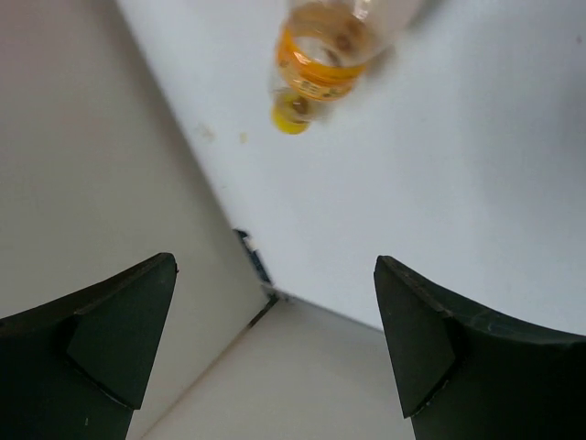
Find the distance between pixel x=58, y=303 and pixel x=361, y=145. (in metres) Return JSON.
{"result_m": 0.241}
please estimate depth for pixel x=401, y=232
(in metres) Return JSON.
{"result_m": 0.315}
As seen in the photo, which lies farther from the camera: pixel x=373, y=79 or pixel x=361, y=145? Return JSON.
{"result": "pixel x=361, y=145"}
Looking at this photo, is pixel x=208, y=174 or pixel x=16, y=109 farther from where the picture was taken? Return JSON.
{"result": "pixel x=208, y=174"}
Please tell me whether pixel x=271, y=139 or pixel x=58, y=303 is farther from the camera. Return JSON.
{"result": "pixel x=271, y=139"}
